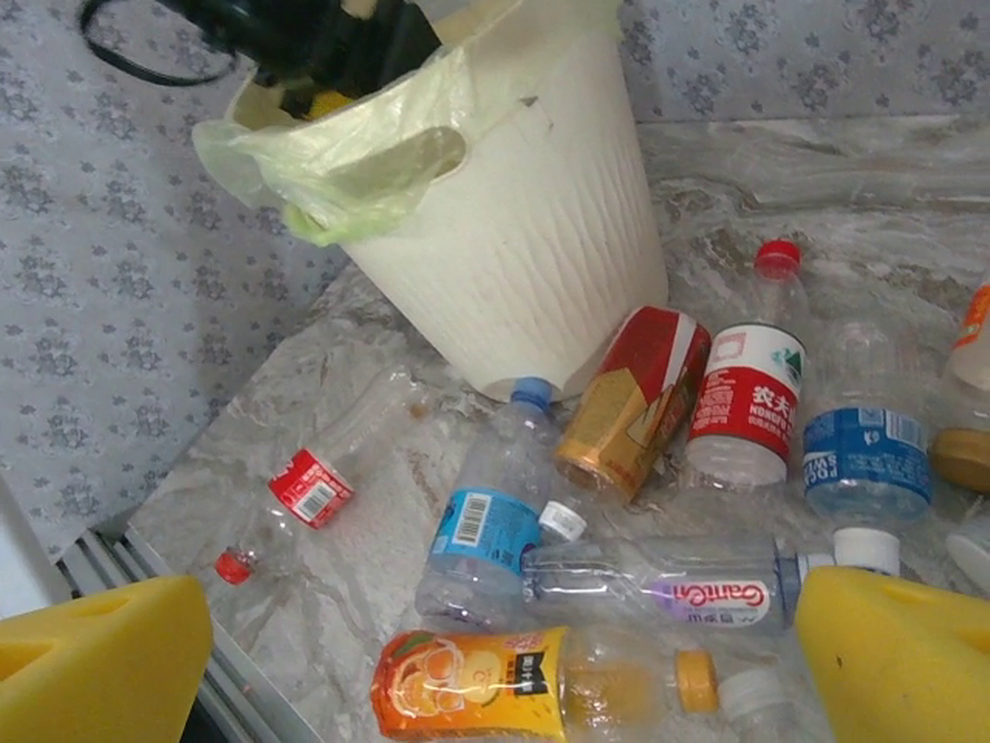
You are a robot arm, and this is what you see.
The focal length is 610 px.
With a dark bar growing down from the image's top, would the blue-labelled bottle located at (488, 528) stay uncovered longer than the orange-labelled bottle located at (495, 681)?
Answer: no
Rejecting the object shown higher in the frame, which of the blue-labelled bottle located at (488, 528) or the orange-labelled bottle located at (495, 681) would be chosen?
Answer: the orange-labelled bottle
